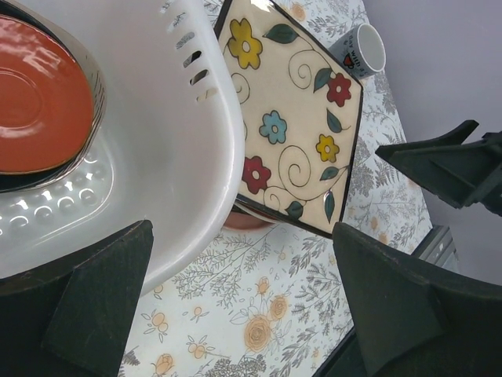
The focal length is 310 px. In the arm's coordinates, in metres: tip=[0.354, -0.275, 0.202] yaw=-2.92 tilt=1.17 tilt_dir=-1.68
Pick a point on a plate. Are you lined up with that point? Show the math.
Plate: pixel (45, 100)
Spot straight below the gripper: (206, 231)
Offset right in the picture ≈ -0.080 m
Offset up in the picture ≈ 0.104 m
Picture right, in the arm's axes = (cos(yaw), sin(yaw)) = (cos(-2.92), sin(-2.92)) = (-0.976, -0.220)
Picture up, in the arm's axes = (-sin(yaw), cos(yaw)) = (0.220, -0.976)
Move = offset right × picture right + offset up × picture up = -0.080 × (-0.976, -0.220) + 0.104 × (0.220, -0.976) = (0.101, -0.084) m
Target = tip + move = (0.354, -0.275) + (0.101, -0.084) = (0.455, -0.359) m
Length of the move = √(0.101² + (-0.084)²) = 0.131 m
Lined up (within 0.02 m)? 0.131 ≥ 0.02, so no
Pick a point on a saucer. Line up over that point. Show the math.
Saucer: pixel (300, 100)
Spot straight below the gripper: (206, 231)
Offset right in the picture ≈ 0.152 m
Offset up in the picture ≈ 0.153 m
Picture right, in the arm's axes = (cos(yaw), sin(yaw)) = (cos(-2.92), sin(-2.92)) = (-0.976, -0.220)
Picture up, in the arm's axes = (-sin(yaw), cos(yaw)) = (0.220, -0.976)
Move = offset right × picture right + offset up × picture up = 0.152 × (-0.976, -0.220) + 0.153 × (0.220, -0.976) = (-0.115, -0.183) m
Target = tip + move = (0.354, -0.275) + (-0.115, -0.183) = (0.239, -0.458) m
Length of the move = √((-0.115)² + (-0.183)²) = 0.216 m
Lined up to begin with (within 0.02 m)? 0.216 ≥ 0.02, so no
